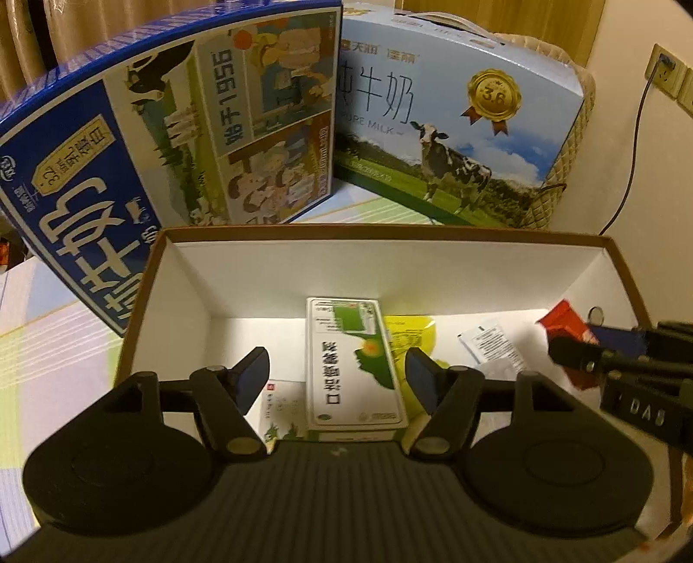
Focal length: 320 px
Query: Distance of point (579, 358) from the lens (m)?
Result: ~0.147 meters
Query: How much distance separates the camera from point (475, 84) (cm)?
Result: ~21.8 centimeters
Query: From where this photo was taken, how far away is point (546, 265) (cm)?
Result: ~22.0 centimeters
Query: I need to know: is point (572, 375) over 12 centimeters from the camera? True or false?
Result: true
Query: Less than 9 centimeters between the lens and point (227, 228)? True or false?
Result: false
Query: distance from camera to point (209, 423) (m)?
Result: ~0.067 meters
